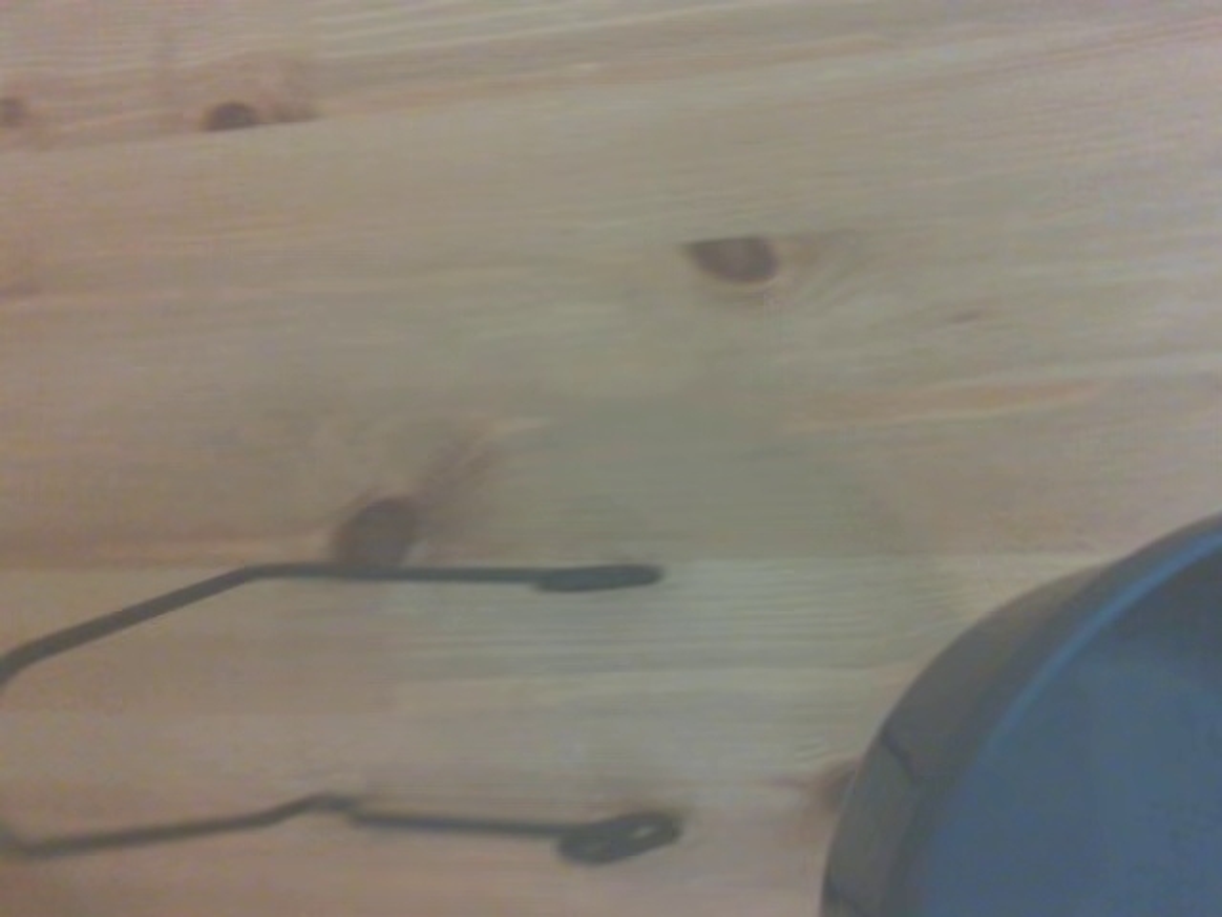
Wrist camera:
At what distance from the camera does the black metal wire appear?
328 mm.
